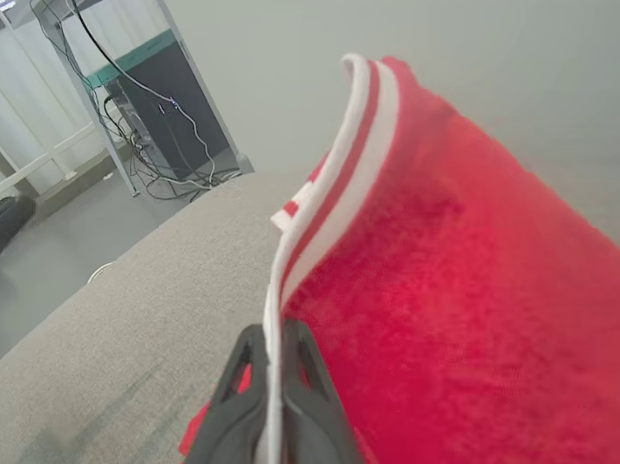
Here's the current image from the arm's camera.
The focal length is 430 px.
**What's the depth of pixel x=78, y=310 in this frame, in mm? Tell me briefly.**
Pixel x=78, y=310 appears at a camera distance of 477 mm.

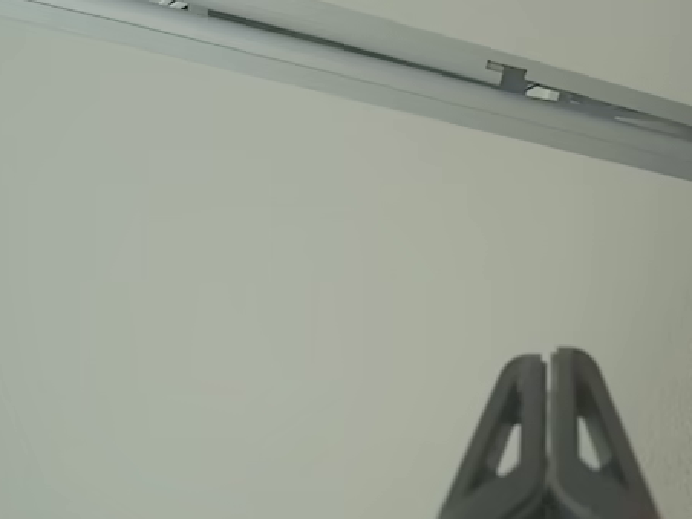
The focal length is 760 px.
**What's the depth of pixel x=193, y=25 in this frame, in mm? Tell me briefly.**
Pixel x=193, y=25 appears at a camera distance of 711 mm.

